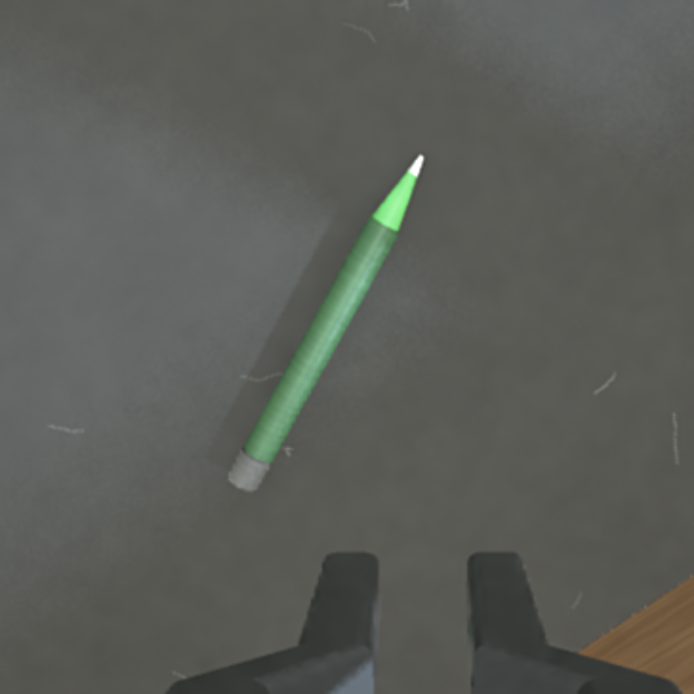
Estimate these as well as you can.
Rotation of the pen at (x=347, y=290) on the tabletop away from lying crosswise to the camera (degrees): 62 deg
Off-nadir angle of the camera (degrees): 16 deg
